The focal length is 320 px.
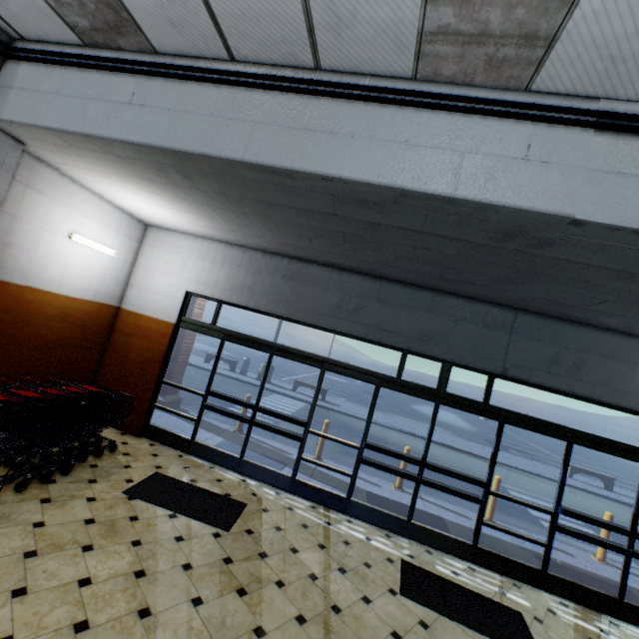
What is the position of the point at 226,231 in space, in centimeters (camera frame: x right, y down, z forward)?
(-158, -150, 541)

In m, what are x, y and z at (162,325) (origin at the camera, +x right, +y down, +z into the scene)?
(-3.06, 0.13, 6.23)

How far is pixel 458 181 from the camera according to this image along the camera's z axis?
261 centimetres

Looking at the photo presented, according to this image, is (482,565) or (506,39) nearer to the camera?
(506,39)

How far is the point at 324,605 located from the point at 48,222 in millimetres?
6208

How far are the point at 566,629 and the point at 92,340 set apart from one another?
27.5ft

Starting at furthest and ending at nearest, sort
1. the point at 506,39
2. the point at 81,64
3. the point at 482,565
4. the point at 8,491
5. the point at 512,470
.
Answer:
the point at 512,470 → the point at 482,565 → the point at 8,491 → the point at 81,64 → the point at 506,39

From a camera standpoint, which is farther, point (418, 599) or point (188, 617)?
point (418, 599)

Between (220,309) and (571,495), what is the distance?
13909mm

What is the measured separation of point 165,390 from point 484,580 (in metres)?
7.39

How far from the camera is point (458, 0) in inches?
83.7

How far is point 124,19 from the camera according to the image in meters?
3.01

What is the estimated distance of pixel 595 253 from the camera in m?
2.83

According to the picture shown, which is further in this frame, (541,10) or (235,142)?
(235,142)

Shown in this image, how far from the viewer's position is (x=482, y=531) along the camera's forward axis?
20.1ft

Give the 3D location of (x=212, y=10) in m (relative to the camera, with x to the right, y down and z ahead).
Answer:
(-0.90, -2.59, 2.68)

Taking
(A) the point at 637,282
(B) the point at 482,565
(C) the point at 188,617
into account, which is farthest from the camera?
(B) the point at 482,565

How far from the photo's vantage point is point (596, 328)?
4957 millimetres

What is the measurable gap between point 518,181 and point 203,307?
7.71 m

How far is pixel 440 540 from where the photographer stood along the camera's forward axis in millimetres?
5016

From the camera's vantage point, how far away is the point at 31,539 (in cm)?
310

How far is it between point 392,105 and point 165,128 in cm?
220

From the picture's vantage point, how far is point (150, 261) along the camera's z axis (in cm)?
647
